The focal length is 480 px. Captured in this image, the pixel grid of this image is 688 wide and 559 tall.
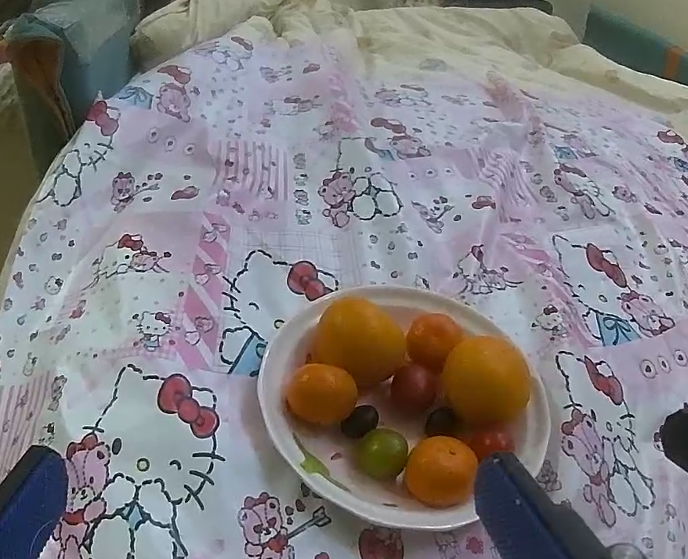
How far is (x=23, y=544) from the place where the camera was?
0.225 ft

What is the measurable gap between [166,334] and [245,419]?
0.08m

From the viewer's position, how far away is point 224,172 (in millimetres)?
482

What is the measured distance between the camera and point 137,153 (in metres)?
0.46

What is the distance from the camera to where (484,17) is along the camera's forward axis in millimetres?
1212

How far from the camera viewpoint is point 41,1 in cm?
58.0

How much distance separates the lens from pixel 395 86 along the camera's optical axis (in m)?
0.79

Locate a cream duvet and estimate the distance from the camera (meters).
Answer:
[502, 40], 1.206 meters

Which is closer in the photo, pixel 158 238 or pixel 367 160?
pixel 158 238

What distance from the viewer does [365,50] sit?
3.138 feet

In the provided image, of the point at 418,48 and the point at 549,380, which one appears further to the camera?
the point at 418,48

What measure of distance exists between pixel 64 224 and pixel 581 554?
450 millimetres

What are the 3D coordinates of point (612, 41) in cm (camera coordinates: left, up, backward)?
(-89.3, 77.1, -124.9)

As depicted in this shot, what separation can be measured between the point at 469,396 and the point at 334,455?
0.09 metres

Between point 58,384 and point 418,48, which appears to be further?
point 418,48

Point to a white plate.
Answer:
(306, 478)

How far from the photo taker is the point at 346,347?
0.30 meters

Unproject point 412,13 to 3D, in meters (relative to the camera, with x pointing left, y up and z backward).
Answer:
(-0.222, 0.765, -1.238)

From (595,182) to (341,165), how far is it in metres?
0.35

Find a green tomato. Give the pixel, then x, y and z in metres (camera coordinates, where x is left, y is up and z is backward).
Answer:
[382,452], at (-0.025, -0.101, -0.272)
